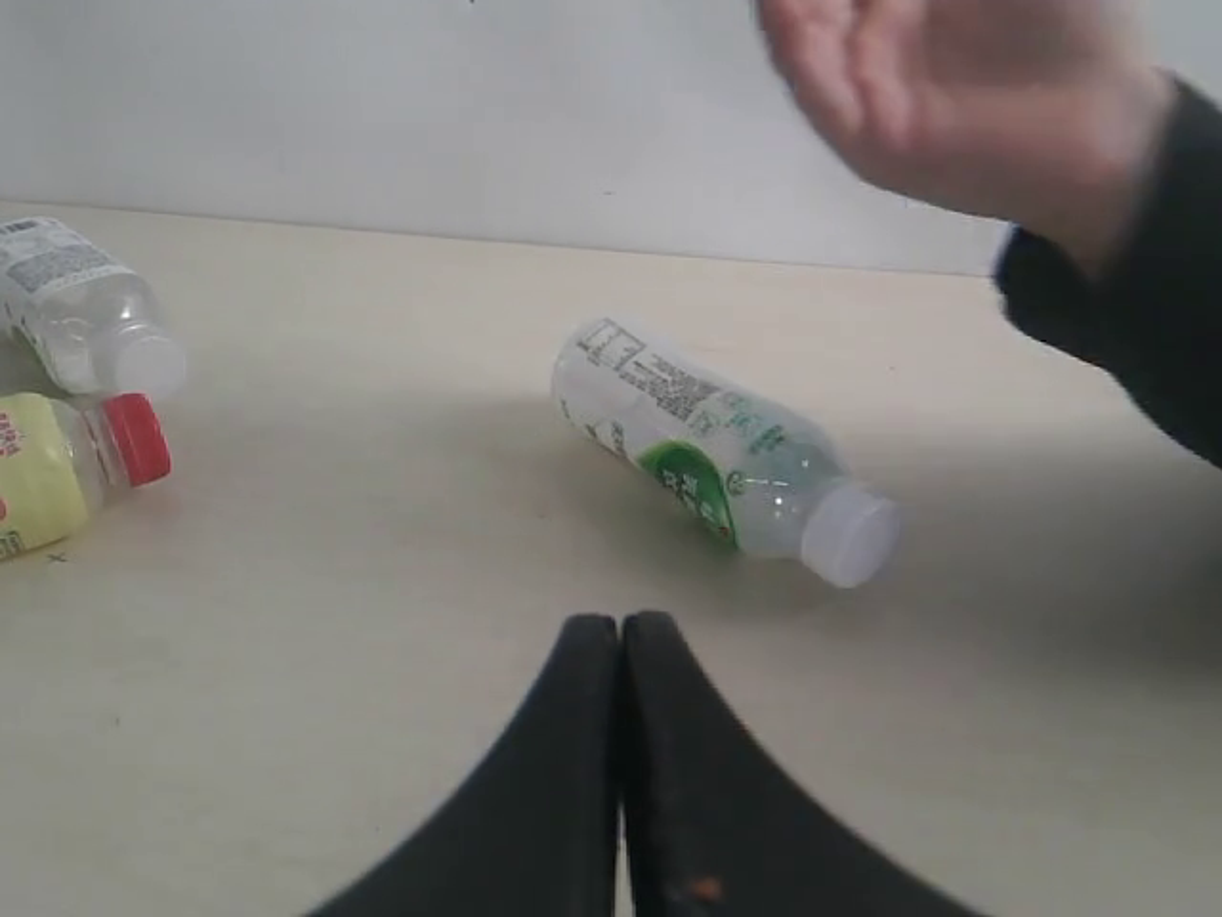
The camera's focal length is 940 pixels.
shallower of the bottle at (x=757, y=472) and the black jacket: the black jacket
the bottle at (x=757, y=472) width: 6 centimeters
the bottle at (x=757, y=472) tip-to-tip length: 17 centimeters
